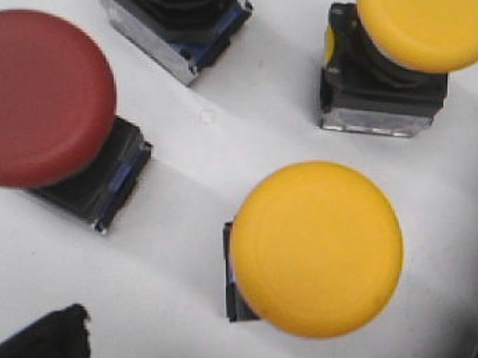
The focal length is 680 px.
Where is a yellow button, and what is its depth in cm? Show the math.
Position in the image: (315, 236)
Edge pixels: (316, 161), (316, 336)
Span in pixels = 336 - 161 = 175 px
Actual span: about 3.8 cm
Depth = focal length * actual span / span in pixels = 680 * 3.8 / 175 = 14.8 cm
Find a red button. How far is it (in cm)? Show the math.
Position in the image: (20, 93)
Edge pixels: (18, 10), (18, 186)
Span in pixels = 186 - 10 = 176 px
Actual span: about 3.8 cm
Depth = focal length * actual span / span in pixels = 680 * 3.8 / 176 = 14.7 cm
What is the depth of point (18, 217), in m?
0.208
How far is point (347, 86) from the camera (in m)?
0.196
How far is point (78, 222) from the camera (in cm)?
21.0
